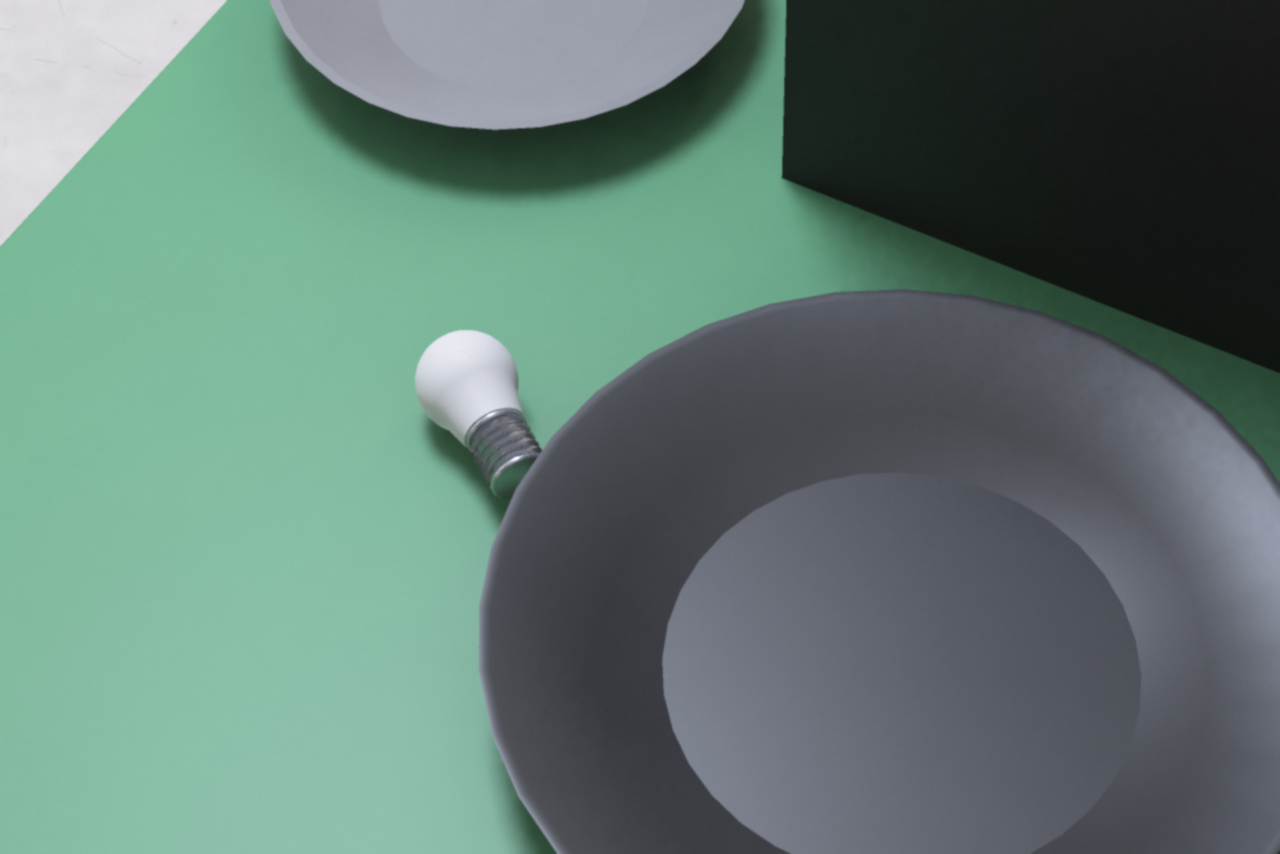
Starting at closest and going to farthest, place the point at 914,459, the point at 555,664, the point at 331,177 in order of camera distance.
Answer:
1. the point at 555,664
2. the point at 914,459
3. the point at 331,177

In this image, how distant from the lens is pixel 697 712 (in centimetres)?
69.3

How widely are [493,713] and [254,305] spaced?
0.539 feet

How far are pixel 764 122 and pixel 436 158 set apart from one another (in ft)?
0.31

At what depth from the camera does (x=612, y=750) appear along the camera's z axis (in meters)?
0.68

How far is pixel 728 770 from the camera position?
0.68 meters

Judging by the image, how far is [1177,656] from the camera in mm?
696

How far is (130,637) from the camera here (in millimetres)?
715

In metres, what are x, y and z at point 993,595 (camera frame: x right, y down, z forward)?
(0.089, 0.042, 0.712)

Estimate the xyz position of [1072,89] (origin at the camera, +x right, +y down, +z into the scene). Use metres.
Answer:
(0.109, -0.085, 0.715)

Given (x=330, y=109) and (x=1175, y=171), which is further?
(x=330, y=109)

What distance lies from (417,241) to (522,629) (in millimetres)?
147

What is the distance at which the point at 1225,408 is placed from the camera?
0.75 m

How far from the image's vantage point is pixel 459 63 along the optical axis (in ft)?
2.71

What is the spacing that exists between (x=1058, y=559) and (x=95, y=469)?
25.3 cm

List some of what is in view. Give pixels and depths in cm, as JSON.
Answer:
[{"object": "bulb", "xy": [479, 405], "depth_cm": 72.8}]

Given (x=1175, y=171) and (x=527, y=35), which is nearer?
(x=1175, y=171)

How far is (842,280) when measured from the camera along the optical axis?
0.78 m
